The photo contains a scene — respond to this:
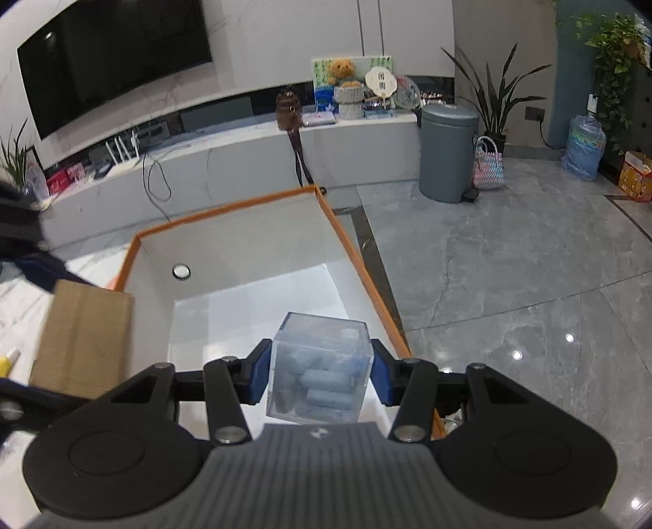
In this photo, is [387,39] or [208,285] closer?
[208,285]

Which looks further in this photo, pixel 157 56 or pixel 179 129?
pixel 179 129

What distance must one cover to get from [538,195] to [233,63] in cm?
166.3

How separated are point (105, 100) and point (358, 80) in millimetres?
1305

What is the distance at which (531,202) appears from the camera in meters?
1.203

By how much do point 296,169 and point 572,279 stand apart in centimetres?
124.6

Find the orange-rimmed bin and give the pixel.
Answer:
(359, 261)

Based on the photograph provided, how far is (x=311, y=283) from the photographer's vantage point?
37.7 centimetres

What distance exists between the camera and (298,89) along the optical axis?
1336 millimetres

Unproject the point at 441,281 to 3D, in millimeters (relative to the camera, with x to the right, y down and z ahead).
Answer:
(381, 25, 918)

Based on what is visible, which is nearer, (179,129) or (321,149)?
(321,149)

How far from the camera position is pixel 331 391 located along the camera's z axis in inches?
4.61

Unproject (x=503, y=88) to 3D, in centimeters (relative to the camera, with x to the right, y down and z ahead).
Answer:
(88.4, -89.6, 107.8)

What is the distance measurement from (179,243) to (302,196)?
148 millimetres

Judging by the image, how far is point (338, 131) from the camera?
124.0cm

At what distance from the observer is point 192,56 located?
41.44 inches

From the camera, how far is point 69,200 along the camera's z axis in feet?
4.196

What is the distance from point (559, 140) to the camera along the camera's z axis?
1.480 meters
